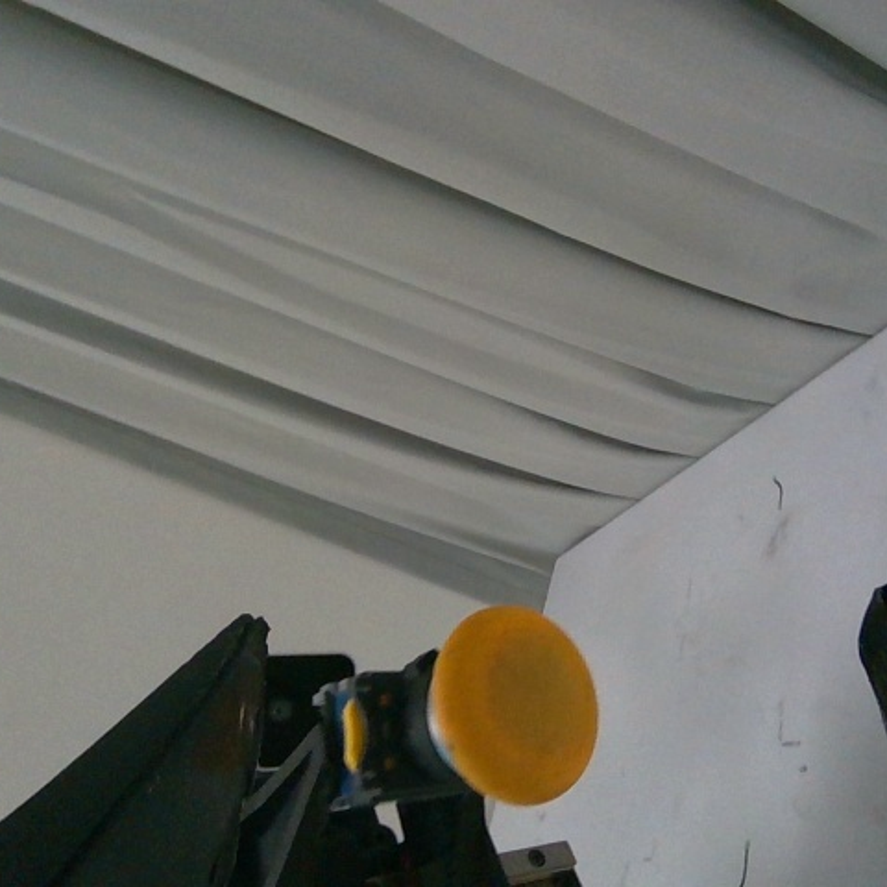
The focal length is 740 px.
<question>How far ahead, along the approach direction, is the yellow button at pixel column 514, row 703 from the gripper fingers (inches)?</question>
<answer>approx. 1.0 inches</answer>
